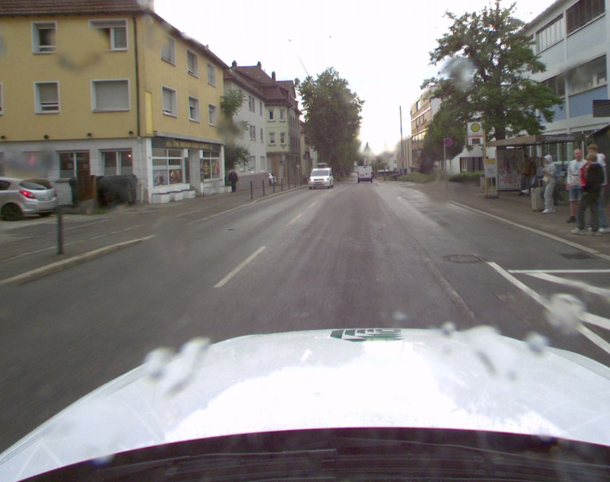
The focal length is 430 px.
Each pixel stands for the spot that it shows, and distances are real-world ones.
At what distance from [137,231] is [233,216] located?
3.83 metres

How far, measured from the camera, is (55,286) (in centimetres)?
700

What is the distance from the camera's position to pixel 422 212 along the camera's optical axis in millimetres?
14438

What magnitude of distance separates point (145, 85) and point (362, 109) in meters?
44.8

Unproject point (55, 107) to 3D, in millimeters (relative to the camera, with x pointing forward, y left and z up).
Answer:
(21053, 11483, 6248)

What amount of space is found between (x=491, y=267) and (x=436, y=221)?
19.3 ft

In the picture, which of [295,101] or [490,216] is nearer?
[490,216]

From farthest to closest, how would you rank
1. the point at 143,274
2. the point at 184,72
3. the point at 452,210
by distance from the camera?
1. the point at 184,72
2. the point at 452,210
3. the point at 143,274

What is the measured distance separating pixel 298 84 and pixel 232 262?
5676 centimetres

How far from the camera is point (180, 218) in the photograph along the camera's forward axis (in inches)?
604

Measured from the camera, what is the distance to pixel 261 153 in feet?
149

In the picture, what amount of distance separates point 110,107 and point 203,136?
24.8 feet

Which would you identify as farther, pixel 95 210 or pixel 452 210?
pixel 95 210

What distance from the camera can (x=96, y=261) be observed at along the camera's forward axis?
876cm

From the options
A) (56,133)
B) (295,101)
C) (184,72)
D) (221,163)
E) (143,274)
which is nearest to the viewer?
(143,274)

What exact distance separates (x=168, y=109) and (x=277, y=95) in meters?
37.2

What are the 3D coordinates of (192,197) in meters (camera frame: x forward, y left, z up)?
(25.73, 6.31, 2.58)

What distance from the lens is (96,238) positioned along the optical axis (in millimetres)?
11292

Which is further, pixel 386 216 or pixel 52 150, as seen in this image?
pixel 52 150

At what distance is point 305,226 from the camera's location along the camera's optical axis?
11.8m

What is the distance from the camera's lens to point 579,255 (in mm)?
7144

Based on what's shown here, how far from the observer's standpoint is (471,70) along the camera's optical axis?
21.4 m

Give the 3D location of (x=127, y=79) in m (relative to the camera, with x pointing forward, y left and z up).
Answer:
(20.59, 8.27, 7.55)
